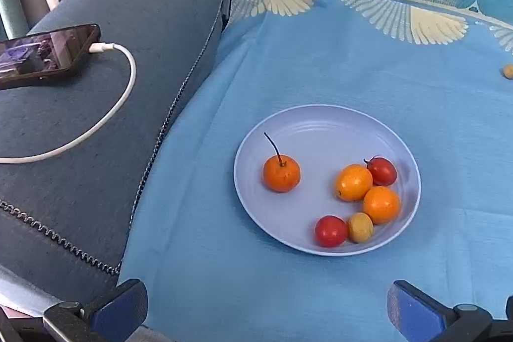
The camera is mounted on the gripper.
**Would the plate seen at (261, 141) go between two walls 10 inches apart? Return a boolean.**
true

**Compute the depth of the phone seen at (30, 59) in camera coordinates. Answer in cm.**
26.6 centimetres

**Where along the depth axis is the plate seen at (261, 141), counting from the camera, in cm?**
40.0 centimetres

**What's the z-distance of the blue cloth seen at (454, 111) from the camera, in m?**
0.452 metres

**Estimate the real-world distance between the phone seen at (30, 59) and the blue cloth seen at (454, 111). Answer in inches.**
19.8 inches

